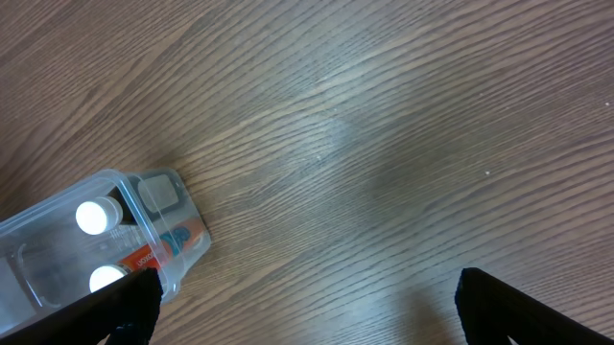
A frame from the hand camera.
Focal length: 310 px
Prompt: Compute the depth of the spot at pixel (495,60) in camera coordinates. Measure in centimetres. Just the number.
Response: 29

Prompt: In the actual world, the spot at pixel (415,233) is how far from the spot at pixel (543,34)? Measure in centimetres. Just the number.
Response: 22

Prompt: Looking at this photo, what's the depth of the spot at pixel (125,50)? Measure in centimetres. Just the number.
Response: 36

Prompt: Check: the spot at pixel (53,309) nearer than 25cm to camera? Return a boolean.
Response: false

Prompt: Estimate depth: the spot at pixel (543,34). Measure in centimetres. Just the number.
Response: 28

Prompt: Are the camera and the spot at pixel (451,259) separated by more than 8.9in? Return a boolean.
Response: true

